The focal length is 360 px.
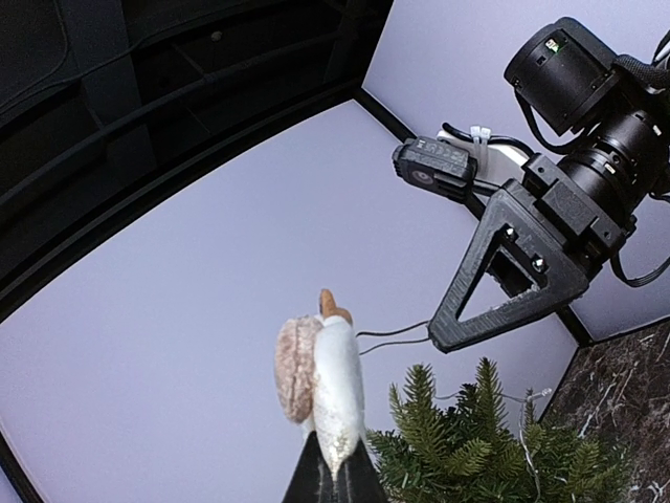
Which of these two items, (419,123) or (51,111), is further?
(51,111)

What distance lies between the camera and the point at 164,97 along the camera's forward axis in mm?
1870

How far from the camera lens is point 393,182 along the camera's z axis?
0.870 m

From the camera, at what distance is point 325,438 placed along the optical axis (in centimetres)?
7.2

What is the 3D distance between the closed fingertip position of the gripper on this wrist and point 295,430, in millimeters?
581

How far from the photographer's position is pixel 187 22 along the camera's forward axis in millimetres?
1818

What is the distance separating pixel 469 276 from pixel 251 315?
557mm

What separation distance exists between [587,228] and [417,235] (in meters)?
0.693

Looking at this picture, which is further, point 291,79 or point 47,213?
point 291,79

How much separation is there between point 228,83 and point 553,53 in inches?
125.69

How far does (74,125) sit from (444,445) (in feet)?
9.725

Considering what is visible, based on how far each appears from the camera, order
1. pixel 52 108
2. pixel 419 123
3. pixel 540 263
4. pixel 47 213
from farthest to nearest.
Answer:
pixel 47 213, pixel 52 108, pixel 419 123, pixel 540 263

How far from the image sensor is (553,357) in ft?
2.538

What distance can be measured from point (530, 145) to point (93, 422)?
1.049 metres

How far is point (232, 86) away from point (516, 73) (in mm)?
3203

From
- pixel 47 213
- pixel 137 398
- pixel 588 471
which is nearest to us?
pixel 588 471

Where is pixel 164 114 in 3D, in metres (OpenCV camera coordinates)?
(-1.352, -1.157, 2.660)

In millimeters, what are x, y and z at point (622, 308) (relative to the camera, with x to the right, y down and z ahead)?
(740, 139, 678)

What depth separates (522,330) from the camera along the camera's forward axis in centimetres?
78.6

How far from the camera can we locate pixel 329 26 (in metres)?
3.013

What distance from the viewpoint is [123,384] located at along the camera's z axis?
562mm

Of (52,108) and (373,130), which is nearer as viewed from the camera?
(373,130)

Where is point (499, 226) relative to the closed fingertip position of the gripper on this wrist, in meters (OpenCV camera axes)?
(0.083, -0.067, 0.069)

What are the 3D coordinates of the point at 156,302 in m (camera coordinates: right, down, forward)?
(-0.326, 0.095, 0.636)

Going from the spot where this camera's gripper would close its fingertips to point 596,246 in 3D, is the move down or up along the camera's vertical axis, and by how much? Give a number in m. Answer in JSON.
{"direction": "up", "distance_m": 0.057}

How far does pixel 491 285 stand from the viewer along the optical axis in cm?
81.2

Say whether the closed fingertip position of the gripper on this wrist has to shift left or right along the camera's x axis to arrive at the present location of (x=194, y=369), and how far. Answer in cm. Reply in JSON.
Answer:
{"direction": "left", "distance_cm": 24.4}
